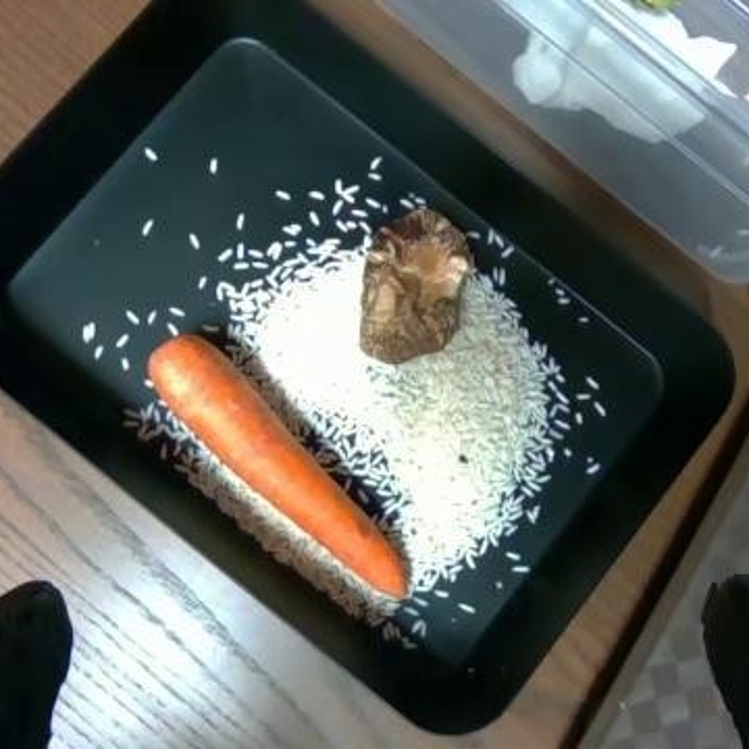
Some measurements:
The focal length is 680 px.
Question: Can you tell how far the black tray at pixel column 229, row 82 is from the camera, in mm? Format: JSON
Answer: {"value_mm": 296}

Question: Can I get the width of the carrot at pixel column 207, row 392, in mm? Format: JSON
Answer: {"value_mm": 25}

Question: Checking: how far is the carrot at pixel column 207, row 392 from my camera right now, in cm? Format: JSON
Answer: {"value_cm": 25.3}

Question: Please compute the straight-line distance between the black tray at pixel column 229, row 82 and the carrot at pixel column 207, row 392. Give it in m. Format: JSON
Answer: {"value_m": 0.142}

